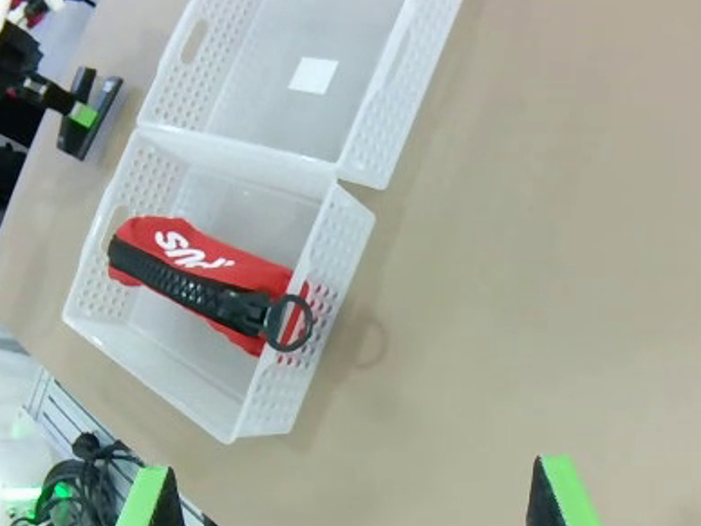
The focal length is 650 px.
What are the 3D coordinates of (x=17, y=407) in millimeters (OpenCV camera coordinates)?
(-1126, 480, 1987)

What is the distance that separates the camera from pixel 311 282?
47.7 cm

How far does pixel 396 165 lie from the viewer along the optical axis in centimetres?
53.0

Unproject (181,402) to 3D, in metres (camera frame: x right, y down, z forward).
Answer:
(-0.135, 0.111, 0.506)

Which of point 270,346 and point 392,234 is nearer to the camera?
point 270,346

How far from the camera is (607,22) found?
1.475 ft

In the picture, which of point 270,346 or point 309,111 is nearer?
point 270,346

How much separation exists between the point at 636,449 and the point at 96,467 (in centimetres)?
74.0

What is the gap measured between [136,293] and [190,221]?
102 millimetres

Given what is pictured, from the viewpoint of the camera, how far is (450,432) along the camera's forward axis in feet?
1.448

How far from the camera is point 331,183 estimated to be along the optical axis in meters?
0.465

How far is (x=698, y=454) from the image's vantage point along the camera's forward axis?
0.343 meters

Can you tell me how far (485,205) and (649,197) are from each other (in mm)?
122

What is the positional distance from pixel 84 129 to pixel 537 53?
57.4 cm

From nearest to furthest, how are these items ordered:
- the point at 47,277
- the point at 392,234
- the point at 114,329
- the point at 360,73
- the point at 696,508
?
the point at 696,508 → the point at 392,234 → the point at 360,73 → the point at 114,329 → the point at 47,277

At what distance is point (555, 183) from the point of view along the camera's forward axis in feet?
1.460

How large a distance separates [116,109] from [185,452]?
0.477m

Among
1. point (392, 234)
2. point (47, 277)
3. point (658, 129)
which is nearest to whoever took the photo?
point (658, 129)

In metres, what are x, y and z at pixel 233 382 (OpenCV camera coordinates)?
(-0.103, 0.105, 0.570)

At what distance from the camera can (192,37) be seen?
71.9 centimetres

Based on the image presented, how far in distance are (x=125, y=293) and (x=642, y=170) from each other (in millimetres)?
518

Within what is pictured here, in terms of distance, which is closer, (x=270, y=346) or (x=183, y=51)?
(x=270, y=346)

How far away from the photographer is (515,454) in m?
0.410
